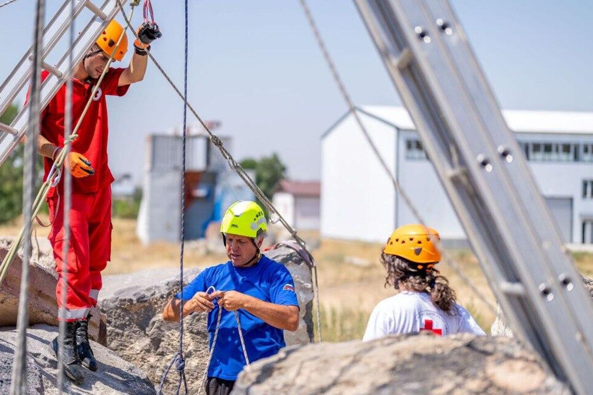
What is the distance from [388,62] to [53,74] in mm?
3094

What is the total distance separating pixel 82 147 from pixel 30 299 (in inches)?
51.2

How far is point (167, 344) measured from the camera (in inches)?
259

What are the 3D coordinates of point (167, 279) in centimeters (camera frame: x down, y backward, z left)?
(68, -676, 106)

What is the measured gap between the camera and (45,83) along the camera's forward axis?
17.1 ft

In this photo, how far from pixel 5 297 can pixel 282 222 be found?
6.76 feet

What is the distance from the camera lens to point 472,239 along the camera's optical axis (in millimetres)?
2721

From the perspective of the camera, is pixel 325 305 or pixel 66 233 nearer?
pixel 66 233

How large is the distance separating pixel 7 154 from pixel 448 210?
3526 cm

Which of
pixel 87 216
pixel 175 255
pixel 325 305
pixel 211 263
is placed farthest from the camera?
pixel 175 255

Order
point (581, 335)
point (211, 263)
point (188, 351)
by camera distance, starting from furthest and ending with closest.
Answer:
point (211, 263)
point (188, 351)
point (581, 335)

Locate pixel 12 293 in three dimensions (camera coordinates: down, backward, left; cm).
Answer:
(65, -552, 193)

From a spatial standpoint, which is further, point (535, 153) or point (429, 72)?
point (535, 153)

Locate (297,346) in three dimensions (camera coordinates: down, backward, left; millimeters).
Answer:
(548, -3026, -4)

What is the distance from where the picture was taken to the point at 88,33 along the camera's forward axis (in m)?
5.27

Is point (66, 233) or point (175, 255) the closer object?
point (66, 233)

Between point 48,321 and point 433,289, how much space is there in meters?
3.05

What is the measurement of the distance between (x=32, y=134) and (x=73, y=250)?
7.41 feet

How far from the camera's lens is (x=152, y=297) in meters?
6.54

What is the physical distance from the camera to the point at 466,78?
2.65 metres

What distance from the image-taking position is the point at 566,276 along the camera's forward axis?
2584 millimetres

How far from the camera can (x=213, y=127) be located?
1736 inches

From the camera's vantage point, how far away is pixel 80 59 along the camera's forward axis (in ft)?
17.2
